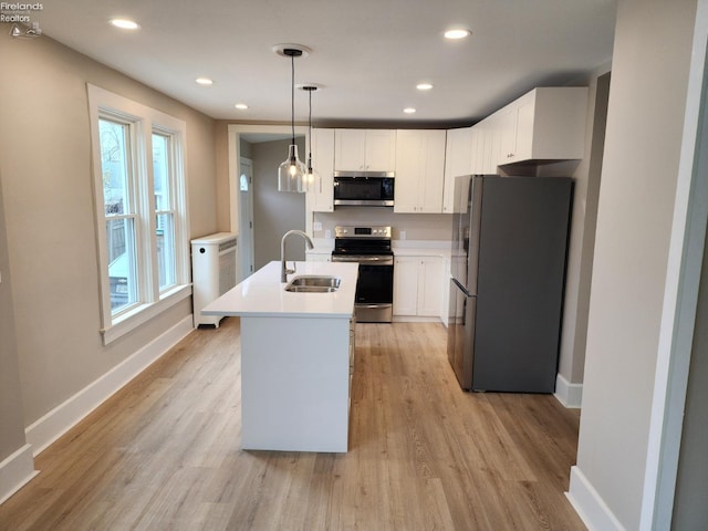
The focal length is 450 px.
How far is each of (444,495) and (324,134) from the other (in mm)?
3978

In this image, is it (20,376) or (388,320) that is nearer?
(20,376)

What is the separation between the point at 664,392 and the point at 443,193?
3.91m

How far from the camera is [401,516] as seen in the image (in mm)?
2086

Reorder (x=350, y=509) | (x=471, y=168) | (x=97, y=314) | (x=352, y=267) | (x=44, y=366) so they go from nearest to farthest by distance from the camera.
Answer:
1. (x=350, y=509)
2. (x=44, y=366)
3. (x=97, y=314)
4. (x=352, y=267)
5. (x=471, y=168)

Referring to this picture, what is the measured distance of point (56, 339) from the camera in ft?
8.80

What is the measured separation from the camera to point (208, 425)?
9.45ft

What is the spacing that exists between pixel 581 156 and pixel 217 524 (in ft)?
10.2

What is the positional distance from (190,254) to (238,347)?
1.15 metres

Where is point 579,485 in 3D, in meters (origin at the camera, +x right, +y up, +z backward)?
(1.09, -1.06, -2.16)

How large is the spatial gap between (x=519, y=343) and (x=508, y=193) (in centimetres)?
113

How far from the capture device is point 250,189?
23.9ft

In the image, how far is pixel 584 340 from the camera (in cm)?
313

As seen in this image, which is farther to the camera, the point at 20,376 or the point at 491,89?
the point at 491,89

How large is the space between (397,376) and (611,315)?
81.8 inches

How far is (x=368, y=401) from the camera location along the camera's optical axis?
3277 mm

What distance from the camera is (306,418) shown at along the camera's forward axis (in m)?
2.59

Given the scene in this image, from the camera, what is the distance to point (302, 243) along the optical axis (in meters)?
7.72

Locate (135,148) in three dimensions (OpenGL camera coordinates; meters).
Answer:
(-1.81, 0.97, -3.70)

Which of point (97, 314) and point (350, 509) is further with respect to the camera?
point (97, 314)

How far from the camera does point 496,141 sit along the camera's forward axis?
4.01 metres

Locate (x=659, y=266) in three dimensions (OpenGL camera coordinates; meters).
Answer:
(1.09, 0.00, -1.59)

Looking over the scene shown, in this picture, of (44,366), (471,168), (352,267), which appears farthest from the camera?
(471,168)
